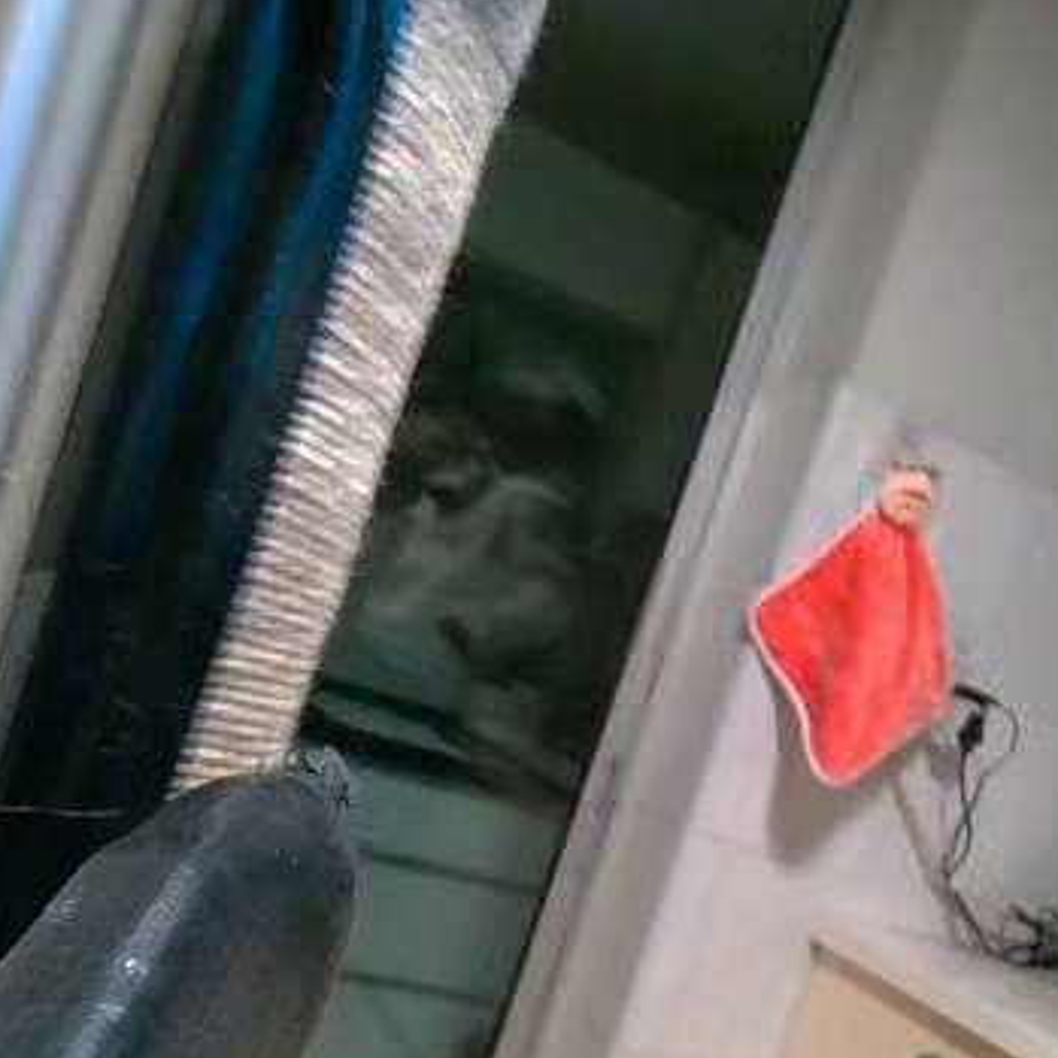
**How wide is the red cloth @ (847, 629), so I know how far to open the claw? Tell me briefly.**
The span of the red cloth @ (847, 629) from edge to edge is 179 mm.

